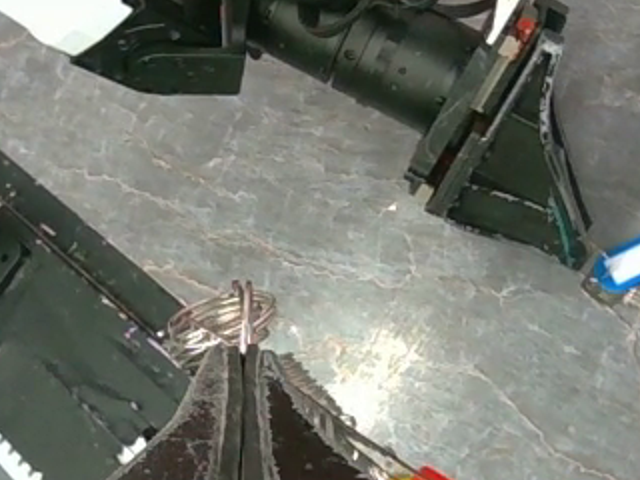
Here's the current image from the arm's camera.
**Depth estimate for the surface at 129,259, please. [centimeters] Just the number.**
56.7

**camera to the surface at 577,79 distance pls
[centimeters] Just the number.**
50.9

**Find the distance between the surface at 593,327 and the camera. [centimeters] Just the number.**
46.2

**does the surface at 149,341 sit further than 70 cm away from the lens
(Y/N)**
N

